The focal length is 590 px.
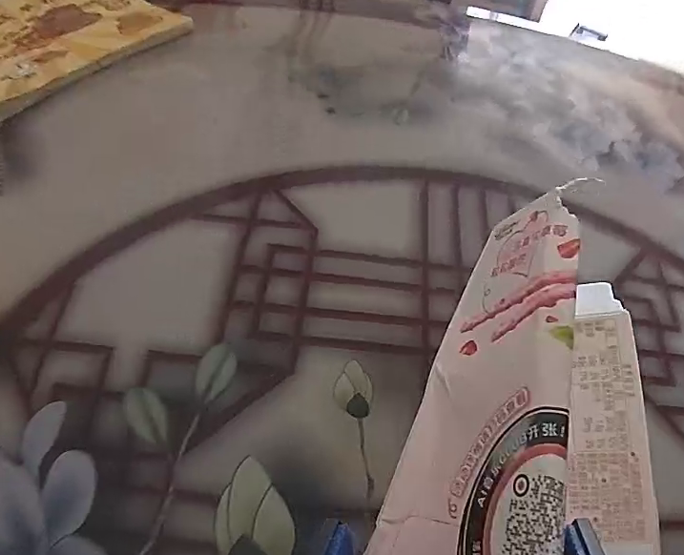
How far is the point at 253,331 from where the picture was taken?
21.7 cm

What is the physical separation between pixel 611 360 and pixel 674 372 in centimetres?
10.0

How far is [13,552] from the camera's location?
0.505 feet

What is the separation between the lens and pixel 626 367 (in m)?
0.148

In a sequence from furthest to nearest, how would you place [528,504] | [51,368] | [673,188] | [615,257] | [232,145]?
[673,188]
[232,145]
[615,257]
[51,368]
[528,504]

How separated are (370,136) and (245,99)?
0.077 metres

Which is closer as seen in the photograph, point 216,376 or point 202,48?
point 216,376

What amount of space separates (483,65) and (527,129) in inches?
3.11

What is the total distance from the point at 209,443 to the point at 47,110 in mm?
243

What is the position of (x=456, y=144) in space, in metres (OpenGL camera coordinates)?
(0.059, 0.074, -0.311)

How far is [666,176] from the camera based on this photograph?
0.323 metres

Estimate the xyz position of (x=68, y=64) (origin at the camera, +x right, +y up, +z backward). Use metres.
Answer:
(-0.180, 0.143, -0.335)

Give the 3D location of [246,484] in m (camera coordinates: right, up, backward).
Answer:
(-0.032, -0.064, -0.177)

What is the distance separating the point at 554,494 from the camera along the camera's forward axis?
8.6cm

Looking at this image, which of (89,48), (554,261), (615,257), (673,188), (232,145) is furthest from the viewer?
(89,48)

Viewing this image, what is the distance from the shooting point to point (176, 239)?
24.5 cm

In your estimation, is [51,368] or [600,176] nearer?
[51,368]

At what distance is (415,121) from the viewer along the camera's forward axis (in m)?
0.321

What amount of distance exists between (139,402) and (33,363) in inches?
1.95

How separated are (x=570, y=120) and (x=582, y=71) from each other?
89 millimetres

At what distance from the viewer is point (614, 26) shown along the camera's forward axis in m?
2.609

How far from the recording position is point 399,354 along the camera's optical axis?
21.5cm

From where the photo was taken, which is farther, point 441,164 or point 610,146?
point 610,146
